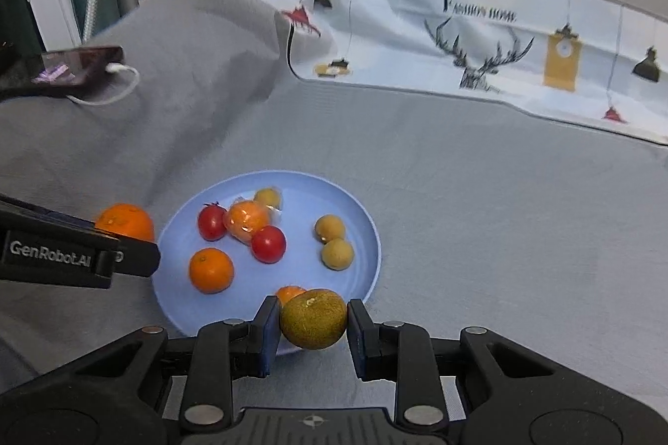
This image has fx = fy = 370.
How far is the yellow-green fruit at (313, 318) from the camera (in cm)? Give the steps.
Physical size ≈ 2.3 cm
Edges: (313, 289), (313, 350)
Size in pixels = 350 − 289 = 61 px
Depth = focal length × physical size ÷ size in pixels = 370 × 2.3 ÷ 61 = 14.0 cm
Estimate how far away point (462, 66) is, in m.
0.566
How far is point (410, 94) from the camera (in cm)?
52.5
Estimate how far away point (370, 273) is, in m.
0.300
